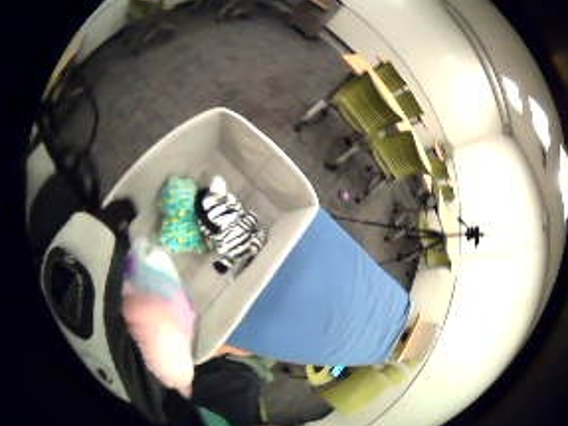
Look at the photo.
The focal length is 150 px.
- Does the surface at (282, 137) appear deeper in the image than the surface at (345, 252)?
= Yes.
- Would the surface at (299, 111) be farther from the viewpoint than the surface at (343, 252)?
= Yes.
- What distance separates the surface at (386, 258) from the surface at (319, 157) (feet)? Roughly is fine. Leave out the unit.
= 4
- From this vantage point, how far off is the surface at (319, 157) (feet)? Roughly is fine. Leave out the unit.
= 4
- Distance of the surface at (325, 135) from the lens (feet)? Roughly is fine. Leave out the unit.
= 4
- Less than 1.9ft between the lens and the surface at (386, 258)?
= No.
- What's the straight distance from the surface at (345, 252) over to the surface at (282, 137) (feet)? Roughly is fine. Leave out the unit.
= 3
